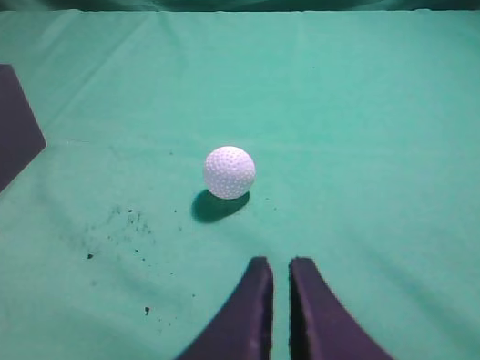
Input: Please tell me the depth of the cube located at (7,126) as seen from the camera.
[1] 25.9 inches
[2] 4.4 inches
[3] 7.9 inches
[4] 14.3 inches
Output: [4] 14.3 inches
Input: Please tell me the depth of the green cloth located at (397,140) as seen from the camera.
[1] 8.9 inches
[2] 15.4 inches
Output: [2] 15.4 inches
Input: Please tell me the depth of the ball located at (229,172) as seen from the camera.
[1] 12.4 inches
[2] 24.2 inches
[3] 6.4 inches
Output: [1] 12.4 inches
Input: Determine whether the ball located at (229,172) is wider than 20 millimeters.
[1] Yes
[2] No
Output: [1] Yes
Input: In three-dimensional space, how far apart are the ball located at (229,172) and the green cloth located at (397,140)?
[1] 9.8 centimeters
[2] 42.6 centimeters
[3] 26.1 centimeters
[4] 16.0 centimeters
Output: [4] 16.0 centimeters
